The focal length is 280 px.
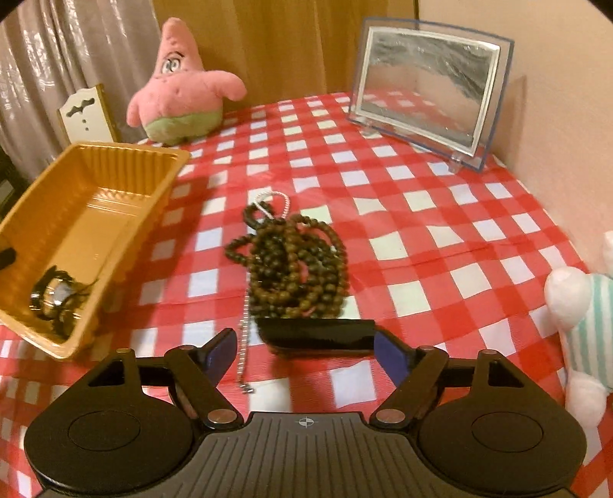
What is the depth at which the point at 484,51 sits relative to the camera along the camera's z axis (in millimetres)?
204

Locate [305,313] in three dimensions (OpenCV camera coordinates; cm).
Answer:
(0.0, 3.4, 19.8)

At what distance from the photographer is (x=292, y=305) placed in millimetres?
200

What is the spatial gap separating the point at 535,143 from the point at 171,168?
450 mm

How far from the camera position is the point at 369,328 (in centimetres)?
16.9

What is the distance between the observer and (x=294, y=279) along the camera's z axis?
20.1cm

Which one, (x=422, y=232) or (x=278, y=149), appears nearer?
(x=422, y=232)

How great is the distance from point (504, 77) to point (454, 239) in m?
0.202

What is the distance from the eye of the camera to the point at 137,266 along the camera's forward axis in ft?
0.884

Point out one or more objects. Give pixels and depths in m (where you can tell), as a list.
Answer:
- black-strapped watch (56,297)
- thin silver chain (245,333)
- brown bead necklace (295,261)
- red checked tablecloth (441,238): 0.234 m

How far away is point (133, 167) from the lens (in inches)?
12.46

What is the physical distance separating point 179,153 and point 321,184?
0.177 m

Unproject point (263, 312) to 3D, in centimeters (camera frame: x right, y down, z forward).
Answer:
(-3.0, 3.5, 20.3)

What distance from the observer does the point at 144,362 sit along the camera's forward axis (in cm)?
8.0

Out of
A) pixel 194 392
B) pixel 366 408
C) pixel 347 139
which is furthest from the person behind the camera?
pixel 347 139

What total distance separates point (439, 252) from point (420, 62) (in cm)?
24.9

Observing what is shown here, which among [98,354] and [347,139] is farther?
[347,139]

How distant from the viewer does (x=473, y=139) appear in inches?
10.52
